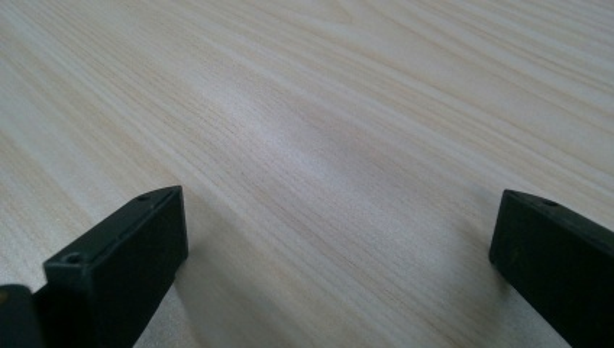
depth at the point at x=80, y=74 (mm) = 132
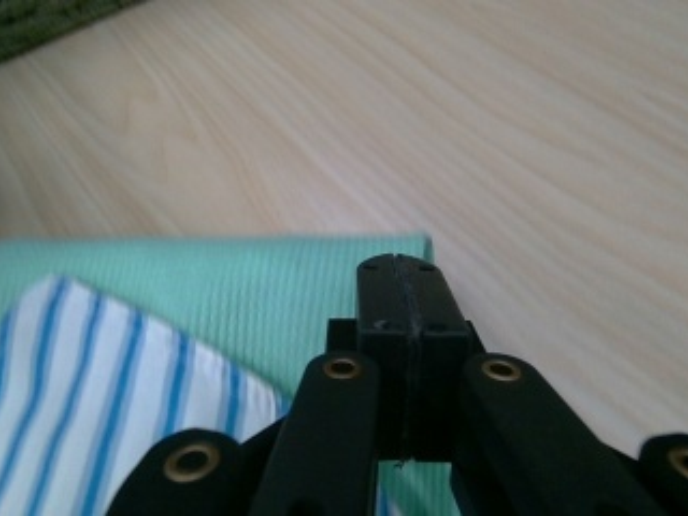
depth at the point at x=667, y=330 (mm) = 147
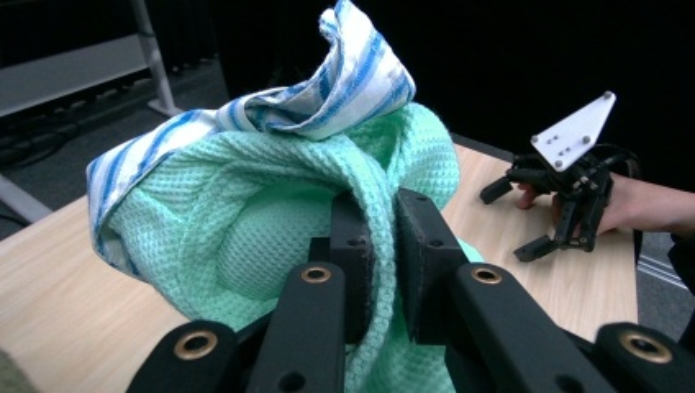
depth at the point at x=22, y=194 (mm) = 1306
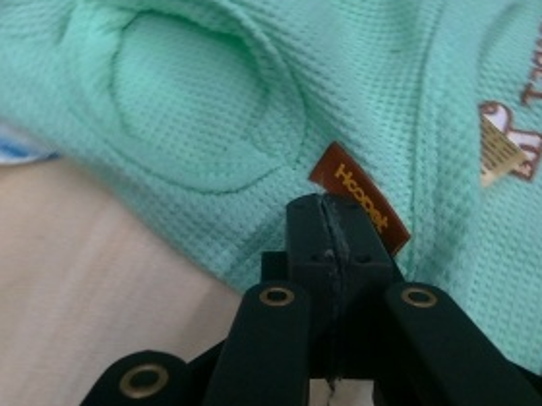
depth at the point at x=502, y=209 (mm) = 112
